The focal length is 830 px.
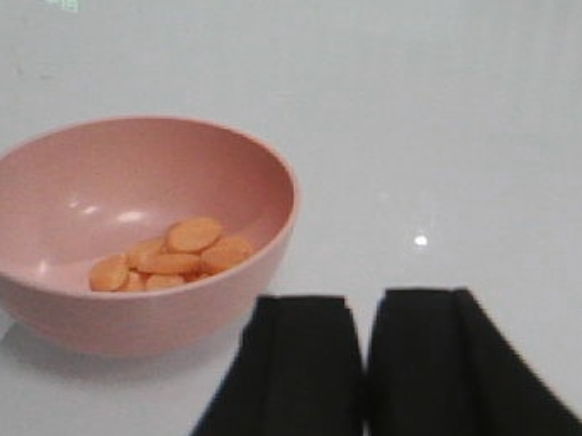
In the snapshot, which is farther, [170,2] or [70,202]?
[170,2]

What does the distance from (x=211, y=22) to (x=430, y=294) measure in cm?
58.6

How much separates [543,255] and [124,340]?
22.1 cm

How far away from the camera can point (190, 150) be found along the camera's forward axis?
414 millimetres

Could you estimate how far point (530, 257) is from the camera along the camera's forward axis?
0.426 meters

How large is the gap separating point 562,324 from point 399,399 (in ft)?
1.025

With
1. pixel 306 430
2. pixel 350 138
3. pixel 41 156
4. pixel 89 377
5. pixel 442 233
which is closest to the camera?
pixel 306 430

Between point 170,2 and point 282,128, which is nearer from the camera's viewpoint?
point 282,128

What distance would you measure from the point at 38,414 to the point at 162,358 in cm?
5.1

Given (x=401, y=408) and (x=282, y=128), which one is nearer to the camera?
(x=401, y=408)

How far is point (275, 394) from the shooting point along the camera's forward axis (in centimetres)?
9.6

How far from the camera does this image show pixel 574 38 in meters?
0.683

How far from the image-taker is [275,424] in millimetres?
91

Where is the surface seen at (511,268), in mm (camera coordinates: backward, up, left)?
(-418, -25, -110)

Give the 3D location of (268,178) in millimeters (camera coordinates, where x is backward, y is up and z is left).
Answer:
(-386, 18, 10)

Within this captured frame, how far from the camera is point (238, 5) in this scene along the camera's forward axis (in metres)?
0.705

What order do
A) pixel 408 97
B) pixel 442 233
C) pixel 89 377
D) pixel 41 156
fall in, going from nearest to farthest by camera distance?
pixel 89 377, pixel 41 156, pixel 442 233, pixel 408 97

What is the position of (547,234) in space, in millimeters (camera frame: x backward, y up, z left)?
(-444, -9, -137)

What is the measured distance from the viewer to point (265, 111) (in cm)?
54.6

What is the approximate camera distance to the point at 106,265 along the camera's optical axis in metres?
0.390

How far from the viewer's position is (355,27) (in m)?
0.675

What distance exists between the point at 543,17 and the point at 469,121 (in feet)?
0.750

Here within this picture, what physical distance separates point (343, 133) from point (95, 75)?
0.593 ft
